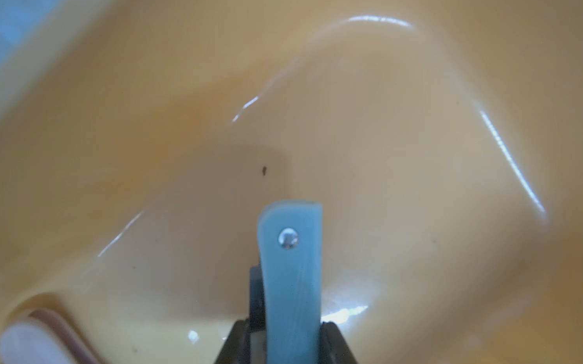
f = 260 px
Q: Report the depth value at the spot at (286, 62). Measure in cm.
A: 9.8 centimetres.
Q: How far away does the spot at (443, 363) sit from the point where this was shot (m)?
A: 0.122 metres.
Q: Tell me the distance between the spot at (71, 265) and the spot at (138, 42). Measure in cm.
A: 8.5 centimetres.
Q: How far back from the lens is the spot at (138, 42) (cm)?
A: 9.2 centimetres.
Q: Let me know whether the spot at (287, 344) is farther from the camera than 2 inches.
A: Yes.
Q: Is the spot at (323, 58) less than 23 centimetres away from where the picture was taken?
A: Yes.
